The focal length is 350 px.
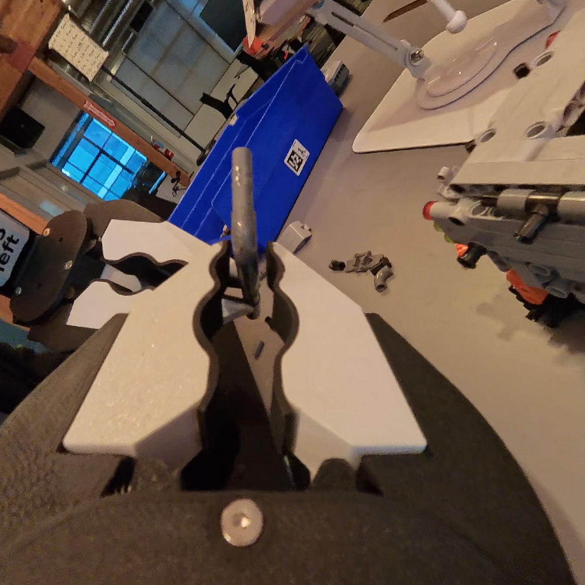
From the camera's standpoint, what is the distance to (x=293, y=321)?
95mm

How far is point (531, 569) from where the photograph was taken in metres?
0.055

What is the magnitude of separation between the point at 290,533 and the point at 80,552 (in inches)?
1.09

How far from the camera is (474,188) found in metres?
0.130

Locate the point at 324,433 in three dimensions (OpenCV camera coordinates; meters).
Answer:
(0.005, 0.026, 0.068)

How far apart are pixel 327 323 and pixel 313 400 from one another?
2.4 centimetres

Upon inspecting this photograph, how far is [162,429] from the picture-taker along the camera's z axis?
0.209 feet

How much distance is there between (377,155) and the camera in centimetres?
39.5

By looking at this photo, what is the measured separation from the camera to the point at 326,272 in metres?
0.350

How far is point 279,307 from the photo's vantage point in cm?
10.7

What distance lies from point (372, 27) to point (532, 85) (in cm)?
31.7

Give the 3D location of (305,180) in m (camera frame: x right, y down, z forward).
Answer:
(0.013, -0.158, 0.498)

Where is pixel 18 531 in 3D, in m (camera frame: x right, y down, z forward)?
(-0.040, 0.035, 0.048)

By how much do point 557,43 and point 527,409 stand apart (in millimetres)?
148

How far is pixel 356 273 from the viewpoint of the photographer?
0.316 metres

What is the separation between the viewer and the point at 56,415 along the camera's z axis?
0.207 feet
